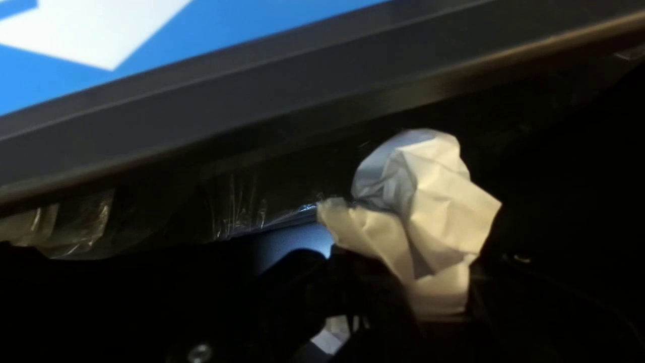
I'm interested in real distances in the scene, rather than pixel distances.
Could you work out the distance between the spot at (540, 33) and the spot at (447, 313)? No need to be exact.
Somewhere around 79 mm.
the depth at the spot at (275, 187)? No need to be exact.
Looks like 507 mm.
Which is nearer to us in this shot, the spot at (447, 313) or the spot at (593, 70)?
The spot at (447, 313) is closer.
